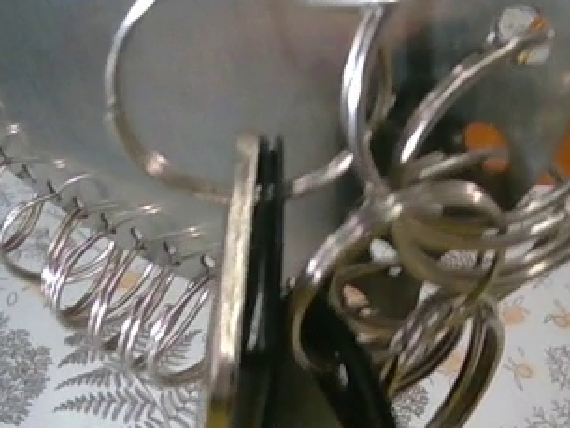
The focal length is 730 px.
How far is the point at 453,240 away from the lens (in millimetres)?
65

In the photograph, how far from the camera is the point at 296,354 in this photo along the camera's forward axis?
6.8cm

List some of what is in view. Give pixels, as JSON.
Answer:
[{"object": "keyring", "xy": [124, 28]}]

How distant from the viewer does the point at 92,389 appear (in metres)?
0.356

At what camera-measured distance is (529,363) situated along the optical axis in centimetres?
40.0

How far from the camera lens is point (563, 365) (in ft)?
1.319

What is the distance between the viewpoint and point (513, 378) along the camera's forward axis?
0.391 m

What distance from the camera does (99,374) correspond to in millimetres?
363

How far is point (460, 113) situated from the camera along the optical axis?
63mm
